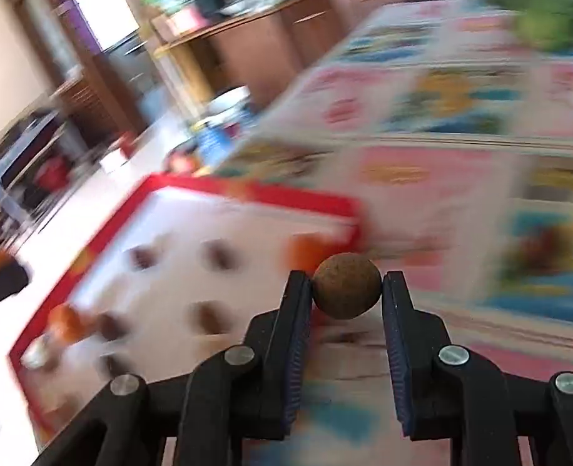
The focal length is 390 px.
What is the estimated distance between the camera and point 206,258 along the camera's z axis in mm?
312

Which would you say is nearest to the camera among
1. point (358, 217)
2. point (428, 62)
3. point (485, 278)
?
point (485, 278)

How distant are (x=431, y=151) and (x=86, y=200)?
3.248 metres

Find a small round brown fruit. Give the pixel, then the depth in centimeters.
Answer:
(344,286), 12.0 centimeters

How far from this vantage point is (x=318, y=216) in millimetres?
284

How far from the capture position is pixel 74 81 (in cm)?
342.9

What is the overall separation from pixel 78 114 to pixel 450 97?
4.477 meters

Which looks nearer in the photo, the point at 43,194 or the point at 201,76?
the point at 201,76

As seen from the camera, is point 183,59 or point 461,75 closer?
point 461,75

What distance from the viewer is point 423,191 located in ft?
0.874

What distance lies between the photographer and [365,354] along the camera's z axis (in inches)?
8.01

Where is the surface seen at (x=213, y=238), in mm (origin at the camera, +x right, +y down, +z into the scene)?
(-62, 5, 327)

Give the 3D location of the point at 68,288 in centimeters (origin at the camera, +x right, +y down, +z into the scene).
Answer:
(-22.4, 6.2, 34.7)

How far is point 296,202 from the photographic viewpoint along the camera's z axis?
0.951ft

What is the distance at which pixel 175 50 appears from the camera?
1.923 meters

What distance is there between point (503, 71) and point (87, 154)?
13.146 ft

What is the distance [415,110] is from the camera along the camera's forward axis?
342 mm
